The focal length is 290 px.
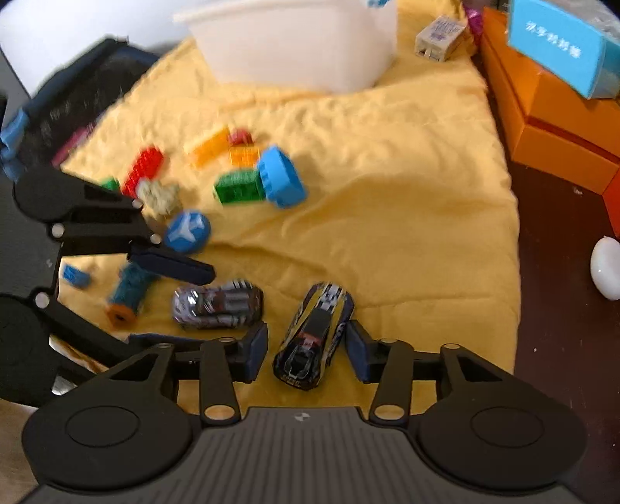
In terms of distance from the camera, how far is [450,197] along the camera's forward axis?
0.618 feet

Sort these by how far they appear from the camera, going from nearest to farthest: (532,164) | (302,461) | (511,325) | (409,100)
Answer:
(302,461) → (511,325) → (532,164) → (409,100)

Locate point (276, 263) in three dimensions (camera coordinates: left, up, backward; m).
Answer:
(0.019, -0.003, -0.194)

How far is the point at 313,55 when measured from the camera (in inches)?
10.02

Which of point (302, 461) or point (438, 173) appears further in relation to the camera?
point (438, 173)

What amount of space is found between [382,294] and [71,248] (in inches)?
6.97

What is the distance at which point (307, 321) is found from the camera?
5.79 inches

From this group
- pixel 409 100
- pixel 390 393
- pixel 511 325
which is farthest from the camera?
pixel 409 100

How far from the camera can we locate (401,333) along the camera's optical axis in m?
0.154

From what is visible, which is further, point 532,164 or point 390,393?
point 532,164

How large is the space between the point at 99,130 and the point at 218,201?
39.0 centimetres

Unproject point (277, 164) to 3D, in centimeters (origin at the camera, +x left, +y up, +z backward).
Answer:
(2.2, 7.1, -21.2)

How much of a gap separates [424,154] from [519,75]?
0.143 m

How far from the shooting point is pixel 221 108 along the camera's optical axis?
0.316m

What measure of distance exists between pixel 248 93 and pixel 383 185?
0.251m

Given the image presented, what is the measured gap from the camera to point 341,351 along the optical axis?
0.158m

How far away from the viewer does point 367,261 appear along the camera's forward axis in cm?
18.1

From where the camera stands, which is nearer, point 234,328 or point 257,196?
point 234,328

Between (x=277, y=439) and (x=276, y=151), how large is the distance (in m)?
0.208

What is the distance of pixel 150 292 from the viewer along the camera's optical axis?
0.661ft

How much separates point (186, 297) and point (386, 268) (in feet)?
0.420

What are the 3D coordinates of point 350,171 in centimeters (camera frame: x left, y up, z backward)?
(-3.6, 7.0, -22.4)

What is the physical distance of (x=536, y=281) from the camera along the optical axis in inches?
6.41
